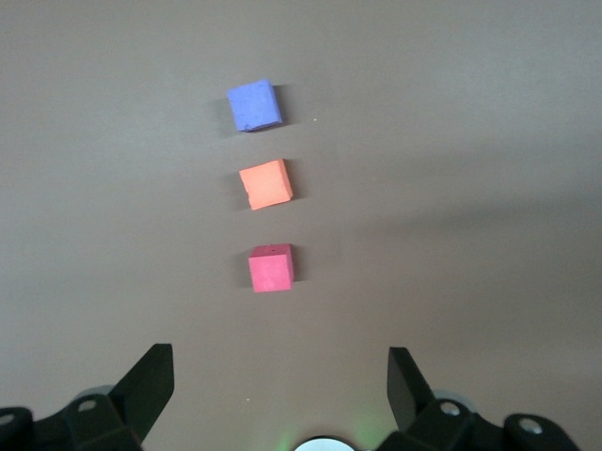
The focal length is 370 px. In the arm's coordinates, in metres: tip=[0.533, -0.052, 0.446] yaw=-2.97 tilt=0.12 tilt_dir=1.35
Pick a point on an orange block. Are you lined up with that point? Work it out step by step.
Orange block: pixel (266, 182)
Going straight down, the gripper lands at: (310, 212)
Error right in the image: about -0.065 m
Error up in the image: about 0.055 m
Image right, in the arm's axes = (cos(yaw), sin(yaw)) = (cos(-2.97), sin(-2.97)) = (-0.985, -0.171)
Image up, in the arm's axes = (-sin(yaw), cos(yaw)) = (0.171, -0.985)
Move = error right * image right + error up * image up = -0.065 * (-0.985, -0.171) + 0.055 * (0.171, -0.985) = (0.073, -0.043) m
New position = tip + move = (0.533, -0.052) + (0.073, -0.043) = (0.606, -0.095) m
Distance to move = sqrt(0.073^2 + (-0.043)^2) = 0.085 m
Lined up (within 0.02 m)? 0.085 >= 0.02, so no
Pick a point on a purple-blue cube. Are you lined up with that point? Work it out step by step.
Purple-blue cube: pixel (254, 102)
Going straight down, the gripper lands at: (310, 212)
Error right in the image: about -0.076 m
Error up in the image: about 0.169 m
Image right, in the arm's axes = (cos(yaw), sin(yaw)) = (cos(-2.97), sin(-2.97)) = (-0.985, -0.171)
Image up, in the arm's axes = (-sin(yaw), cos(yaw)) = (0.171, -0.985)
Move = error right * image right + error up * image up = -0.076 * (-0.985, -0.171) + 0.169 * (0.171, -0.985) = (0.104, -0.153) m
New position = tip + move = (0.533, -0.052) + (0.104, -0.153) = (0.637, -0.205) m
Distance to move = sqrt(0.104^2 + (-0.153)^2) = 0.185 m
Lined up (within 0.02 m)? 0.185 >= 0.02, so no
